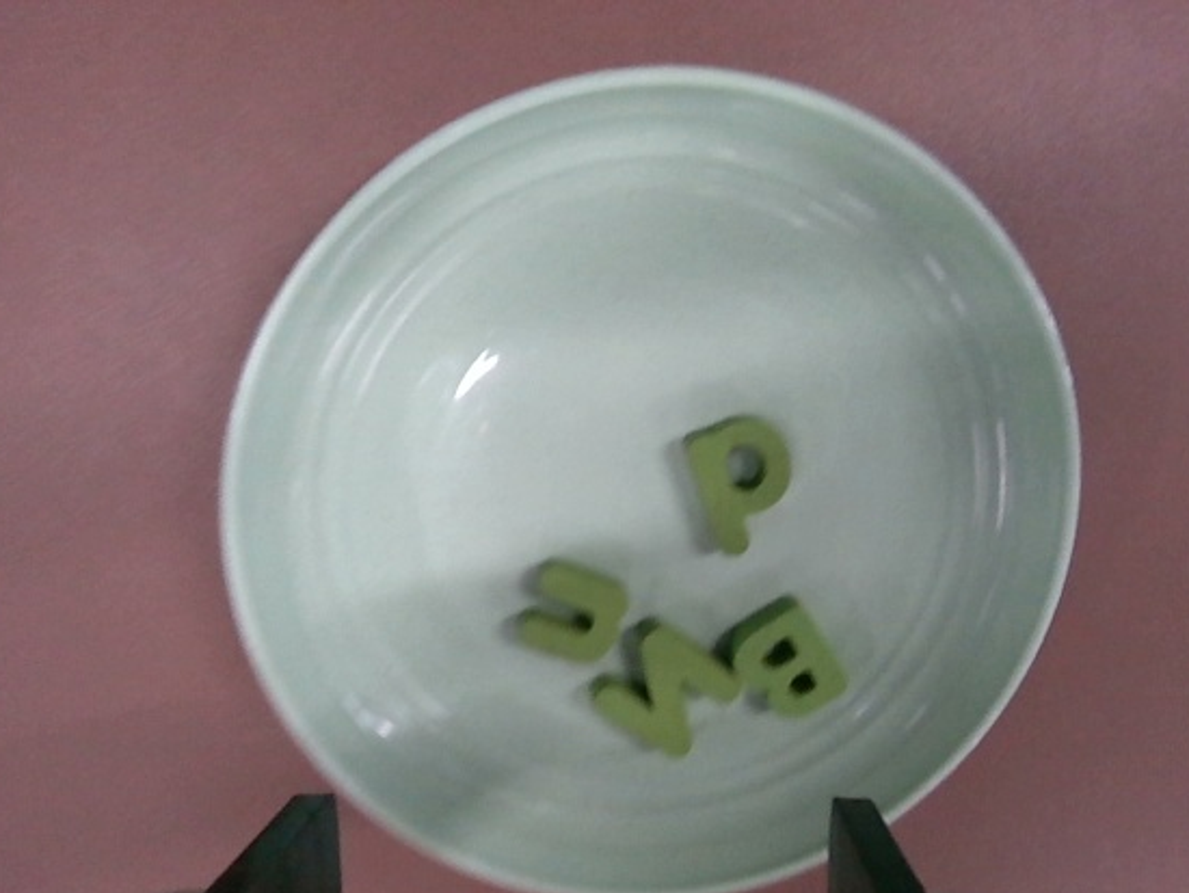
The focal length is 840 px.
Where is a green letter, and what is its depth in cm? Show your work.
Pixel: (742, 465)
Opposite edges: (702, 496), (790, 468)
Size in pixels = sqrt((790 - 702)^2 + (496 - 468)^2) = 92 px
True size: about 2.4 cm
Depth = focal length * true size / size in pixels = 840 * 2.4 / 92 = 21.9 cm
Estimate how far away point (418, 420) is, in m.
0.20
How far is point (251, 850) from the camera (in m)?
0.13
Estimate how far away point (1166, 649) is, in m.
0.26
